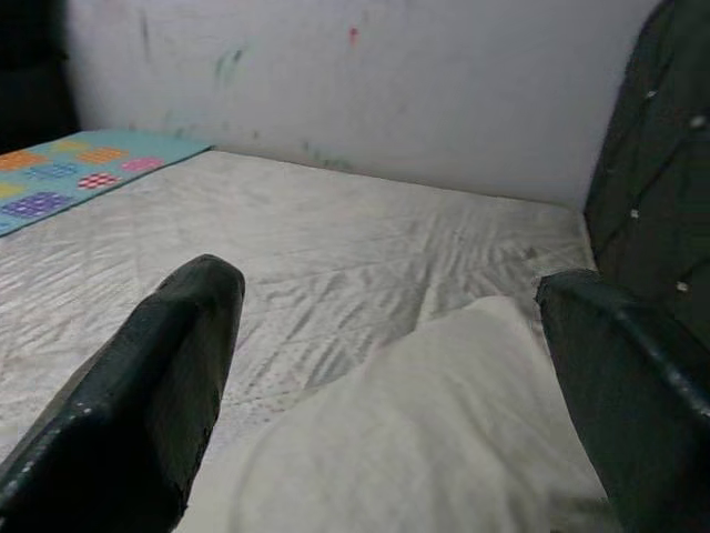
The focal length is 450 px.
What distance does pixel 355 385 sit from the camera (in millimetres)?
461

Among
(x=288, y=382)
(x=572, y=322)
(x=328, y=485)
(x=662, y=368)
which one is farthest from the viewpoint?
(x=288, y=382)

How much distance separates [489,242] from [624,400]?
3.136ft

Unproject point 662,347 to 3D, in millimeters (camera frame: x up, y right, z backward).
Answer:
(-12, 44, -66)

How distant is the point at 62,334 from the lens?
696 mm

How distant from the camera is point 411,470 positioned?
0.345 m

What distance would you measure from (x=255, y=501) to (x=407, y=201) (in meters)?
0.924

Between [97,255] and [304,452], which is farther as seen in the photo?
[97,255]

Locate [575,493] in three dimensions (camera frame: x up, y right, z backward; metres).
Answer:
(-0.175, 0.165, -0.343)

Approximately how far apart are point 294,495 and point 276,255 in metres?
0.624

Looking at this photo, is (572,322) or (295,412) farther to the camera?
(295,412)

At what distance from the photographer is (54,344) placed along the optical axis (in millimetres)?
676

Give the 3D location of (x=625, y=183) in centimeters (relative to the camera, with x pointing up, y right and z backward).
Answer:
(14.3, 50.1, -84.9)

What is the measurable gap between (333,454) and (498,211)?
90.1 cm

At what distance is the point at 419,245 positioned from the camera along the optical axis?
977 millimetres

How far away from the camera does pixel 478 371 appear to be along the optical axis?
449 mm

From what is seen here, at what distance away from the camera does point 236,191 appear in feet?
3.950

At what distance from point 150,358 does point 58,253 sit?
1.013 metres

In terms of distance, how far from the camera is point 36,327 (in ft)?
2.329

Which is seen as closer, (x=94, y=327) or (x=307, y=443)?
(x=307, y=443)

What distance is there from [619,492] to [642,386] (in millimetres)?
21

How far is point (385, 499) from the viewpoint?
0.326 metres

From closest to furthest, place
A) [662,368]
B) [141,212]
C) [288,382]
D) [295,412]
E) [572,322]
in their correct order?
[662,368], [572,322], [295,412], [288,382], [141,212]
